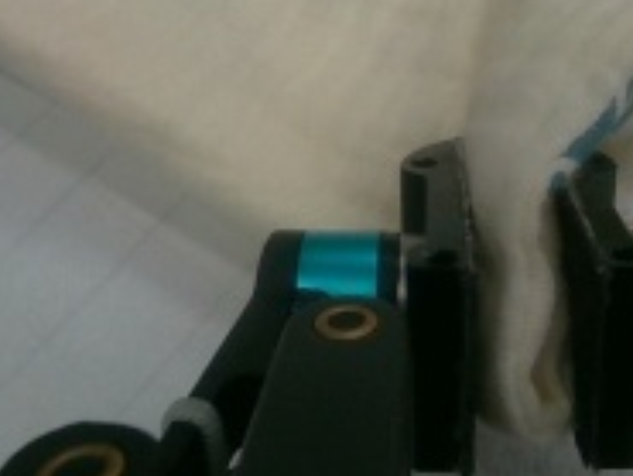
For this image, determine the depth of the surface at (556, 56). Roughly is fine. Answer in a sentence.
It's 95 mm away.
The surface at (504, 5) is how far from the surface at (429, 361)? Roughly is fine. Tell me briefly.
Straight line: 62 mm.
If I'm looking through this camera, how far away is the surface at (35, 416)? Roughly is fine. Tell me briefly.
Looks like 121 mm.
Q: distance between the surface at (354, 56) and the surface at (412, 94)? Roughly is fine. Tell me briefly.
Around 15 mm.
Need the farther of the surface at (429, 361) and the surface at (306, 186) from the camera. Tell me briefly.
Probably the surface at (306, 186).
